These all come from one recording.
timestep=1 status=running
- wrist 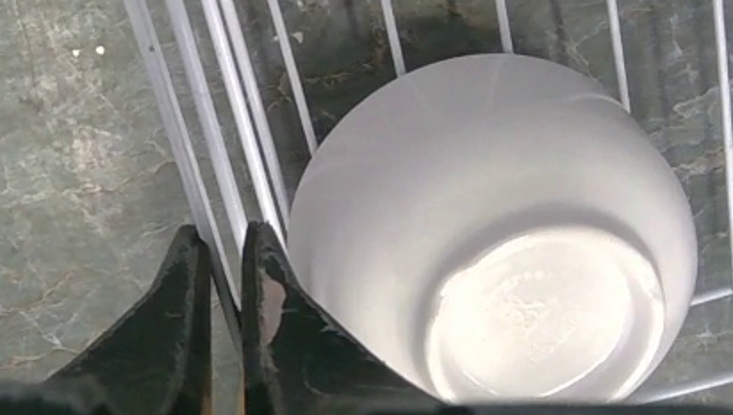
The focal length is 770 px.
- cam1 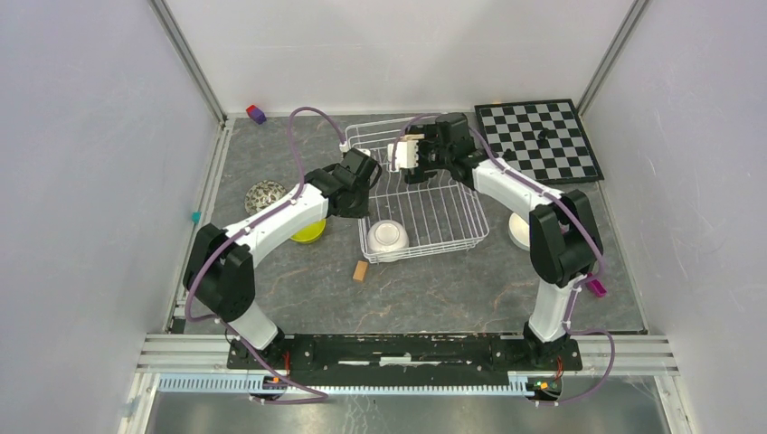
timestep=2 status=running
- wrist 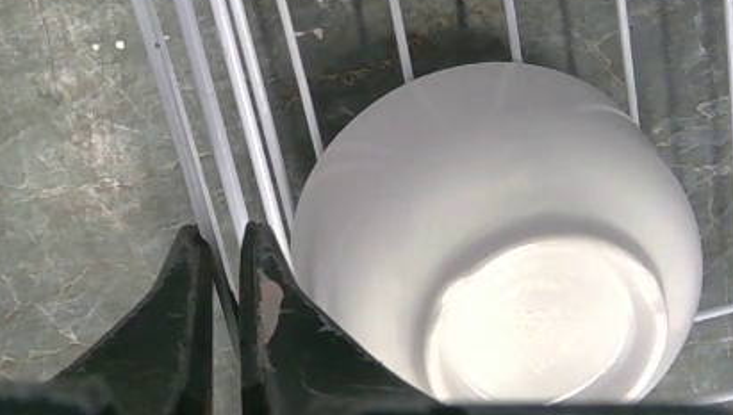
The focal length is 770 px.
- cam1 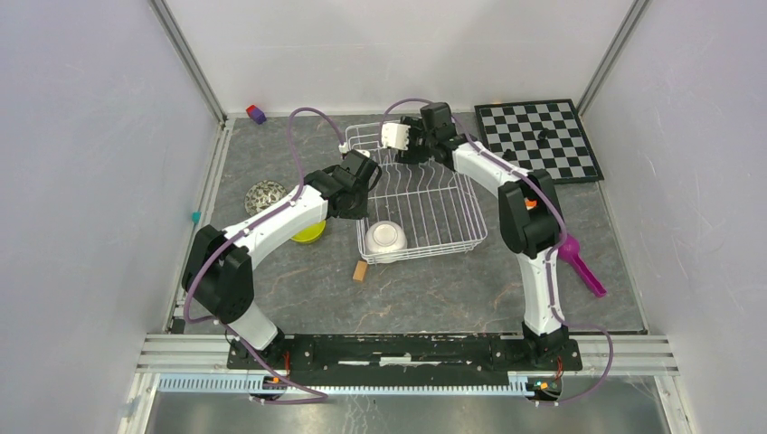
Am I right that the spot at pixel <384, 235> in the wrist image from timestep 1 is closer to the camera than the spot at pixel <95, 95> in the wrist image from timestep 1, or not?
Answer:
yes
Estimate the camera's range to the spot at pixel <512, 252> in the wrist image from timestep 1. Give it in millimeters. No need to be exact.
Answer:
180
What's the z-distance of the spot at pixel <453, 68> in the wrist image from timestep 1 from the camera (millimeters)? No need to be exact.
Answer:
205
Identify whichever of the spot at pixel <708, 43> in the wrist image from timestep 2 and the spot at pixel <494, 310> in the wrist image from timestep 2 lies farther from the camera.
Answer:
spot at pixel <708, 43> in the wrist image from timestep 2
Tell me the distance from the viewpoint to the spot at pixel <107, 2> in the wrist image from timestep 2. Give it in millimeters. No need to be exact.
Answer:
219
